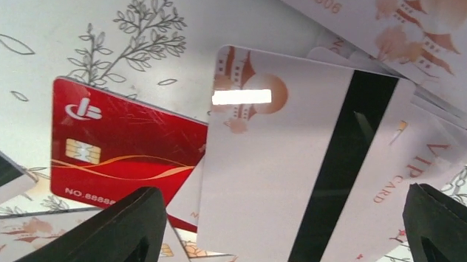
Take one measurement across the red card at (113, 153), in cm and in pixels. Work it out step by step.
Real size ≈ 4.6 cm
Edge pixels: (51, 133), (188, 177)
Size in pixels = sqrt((188 - 51)^2 + (177 - 133)^2) = 144 px
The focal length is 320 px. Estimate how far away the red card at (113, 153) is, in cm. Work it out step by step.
Depth = focal length * real size / size in pixels = 320 * 4.6 / 144 = 10.2 cm
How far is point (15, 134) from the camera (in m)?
0.10
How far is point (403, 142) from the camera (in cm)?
9.9
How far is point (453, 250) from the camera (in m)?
0.07
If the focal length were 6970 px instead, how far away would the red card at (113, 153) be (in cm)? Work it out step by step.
Depth = focal length * real size / size in pixels = 6970 * 4.6 / 144 = 222.7 cm
